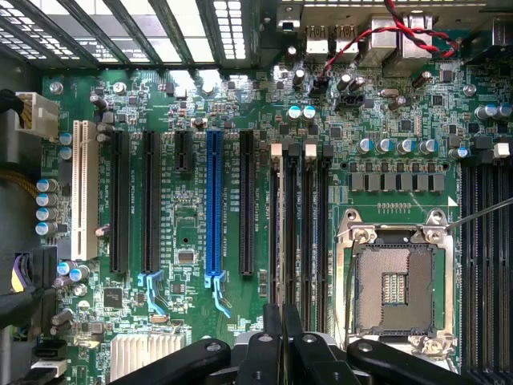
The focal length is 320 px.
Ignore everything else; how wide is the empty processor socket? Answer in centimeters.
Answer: About 4.9 cm
